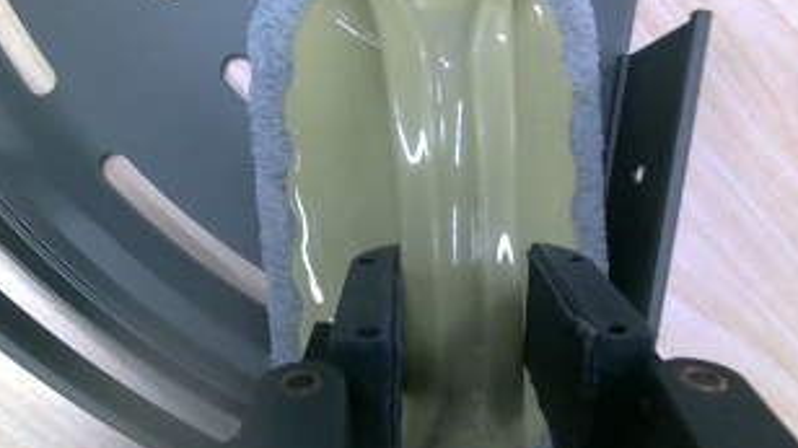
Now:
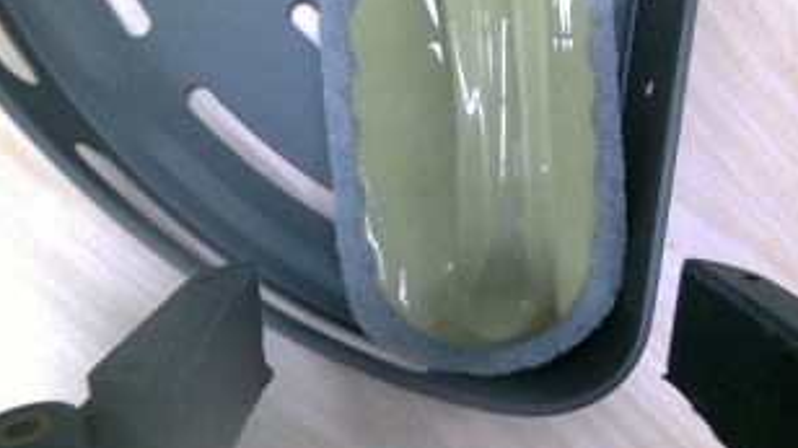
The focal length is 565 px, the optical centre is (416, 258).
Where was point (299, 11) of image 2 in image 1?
[235, 67]
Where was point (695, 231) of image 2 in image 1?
[684, 320]
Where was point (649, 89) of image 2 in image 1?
[638, 175]
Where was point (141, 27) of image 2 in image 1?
[45, 82]
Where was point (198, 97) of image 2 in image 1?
[114, 166]
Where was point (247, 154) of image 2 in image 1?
[173, 232]
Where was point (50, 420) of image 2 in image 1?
on the gripper
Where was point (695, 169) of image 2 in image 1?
[687, 252]
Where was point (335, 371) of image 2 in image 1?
out of view
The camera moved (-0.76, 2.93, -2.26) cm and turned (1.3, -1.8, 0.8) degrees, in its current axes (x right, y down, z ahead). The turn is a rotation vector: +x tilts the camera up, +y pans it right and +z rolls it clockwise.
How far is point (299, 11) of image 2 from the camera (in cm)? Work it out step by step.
Same point in image 1: (235, 67)
Lens distortion: small
Corrected for the turn = (235, 67) rotated by (-1.3, 1.8, -0.8) degrees = (253, 85)
Shift in y = 85 - 11 = 74 px
Pixels from centre = 85 - 258 = -173 px
Depth = (focal length * move down - pixels from centre * move ahead) / shift = (565 * 2.93 - (-173) * (-2.26)) / 74 = (1655.45 - 390.98) / 74 = 1264.47 / 74 = 17.1 cm
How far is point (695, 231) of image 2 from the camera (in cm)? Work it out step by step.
Same point in image 1: (684, 320)
Lens distortion: small
Corrected for the turn = (684, 320) rotated by (-1.3, 1.8, -0.8) degrees = (708, 330)
Shift in y = 330 - 231 = 99 px
Pixels from centre = 330 - 258 = 72 px
Depth = (focal length * move down - pixels from centre * move ahead) / shift = (565 * 2.93 - 72 * (-2.26)) / 99 = (1655.45 - (-162.72)) / 99 = 1818.17 / 99 = 18.4 cm
